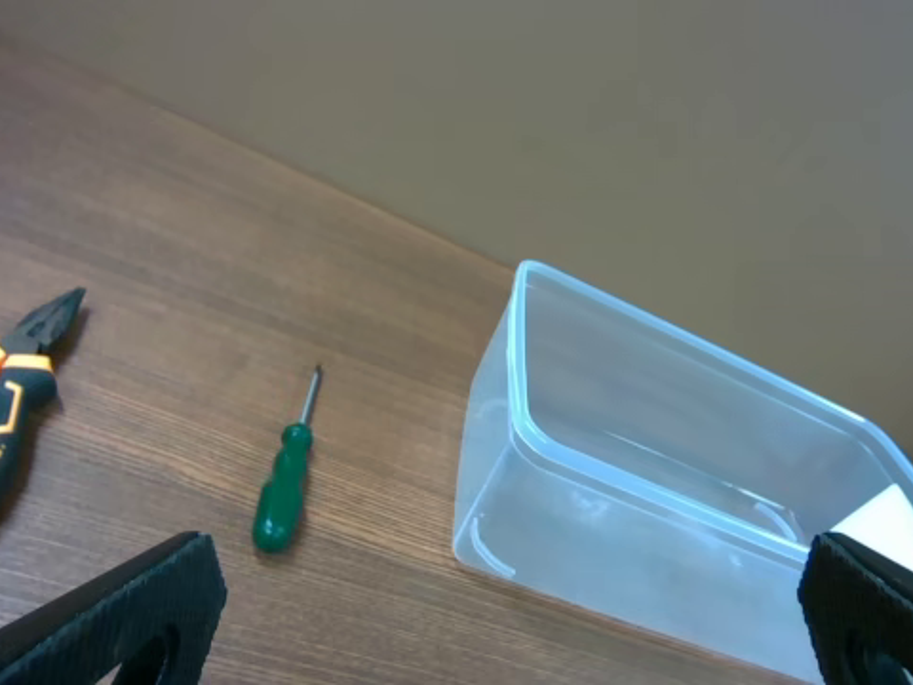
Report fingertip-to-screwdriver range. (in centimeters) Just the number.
20.7
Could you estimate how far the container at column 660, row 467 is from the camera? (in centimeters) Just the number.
44.5
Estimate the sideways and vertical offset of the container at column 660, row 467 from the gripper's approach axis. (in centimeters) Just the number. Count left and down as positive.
(-10.2, 20.3)
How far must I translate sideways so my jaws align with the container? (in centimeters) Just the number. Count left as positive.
-10.2
